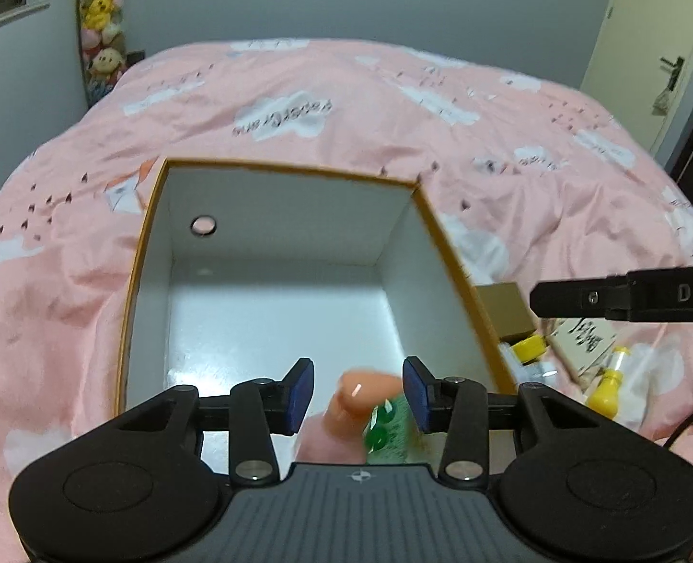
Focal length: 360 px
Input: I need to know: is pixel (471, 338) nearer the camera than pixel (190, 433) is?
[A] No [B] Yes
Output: [A] No
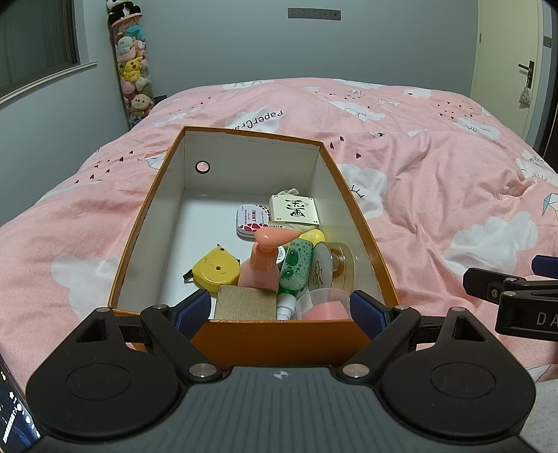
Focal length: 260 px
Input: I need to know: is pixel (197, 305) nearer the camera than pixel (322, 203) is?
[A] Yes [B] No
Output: [A] Yes
